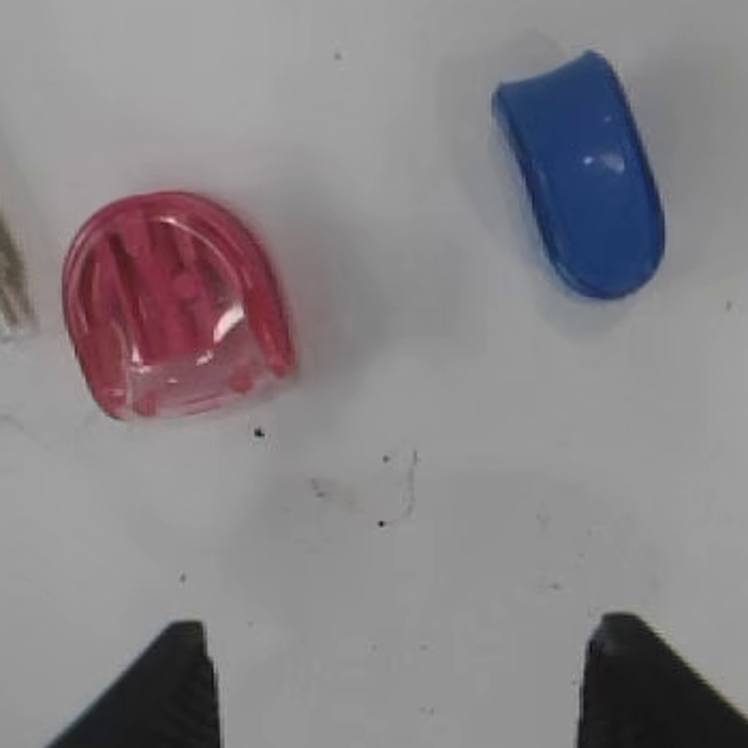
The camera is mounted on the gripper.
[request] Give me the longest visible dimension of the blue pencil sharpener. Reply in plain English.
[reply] It comes to about 3.8 centimeters.
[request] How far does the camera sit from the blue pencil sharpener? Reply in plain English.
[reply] Maybe 16.2 centimeters.
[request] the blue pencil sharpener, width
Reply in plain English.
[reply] Around 1.9 centimeters across.
